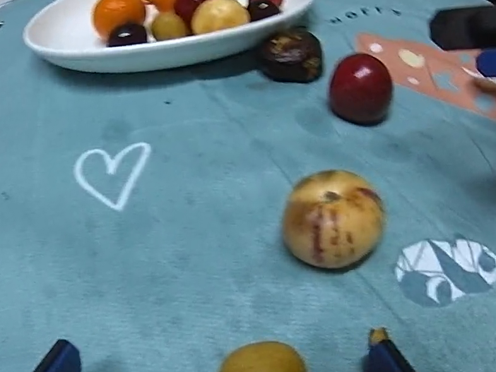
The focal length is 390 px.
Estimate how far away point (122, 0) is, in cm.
25.7
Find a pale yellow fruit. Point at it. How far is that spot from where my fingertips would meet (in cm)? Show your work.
Where the fingertips would meet: pixel (222, 336), depth ~ 13.1 cm
Pale yellow fruit: pixel (333, 220), depth ~ 13.2 cm
Ahead = object depth - fingertip depth = 13.2 - 13.1 = 0.1 cm
Right of the fingertips ~ 3.9 cm
Down from the fingertips ~ -4.0 cm
Distance = sqrt(ahead**2 + right**2 + down**2) = sqrt(0.1**2 + 3.9**2 + (-4.0)**2) = 5.6 cm
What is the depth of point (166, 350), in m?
0.132
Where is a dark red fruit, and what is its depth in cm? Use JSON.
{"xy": [361, 86], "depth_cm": 18.8}
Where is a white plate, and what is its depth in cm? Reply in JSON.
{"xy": [59, 32], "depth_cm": 30.1}
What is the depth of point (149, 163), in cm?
19.6
